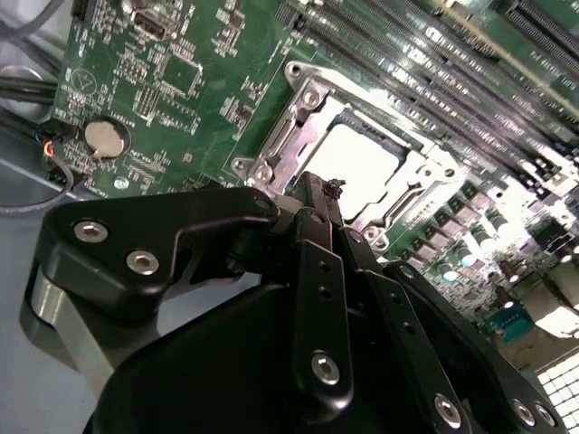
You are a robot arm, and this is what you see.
pixel x=124, y=335 depth from viewpoint:
6.7 cm.
depth separation pixel x=80, y=309 to pixel x=64, y=84:
10.6 cm.
depth of pixel x=63, y=169:
18.2 cm.
pixel x=441, y=14 depth estimate:
14.6 cm.
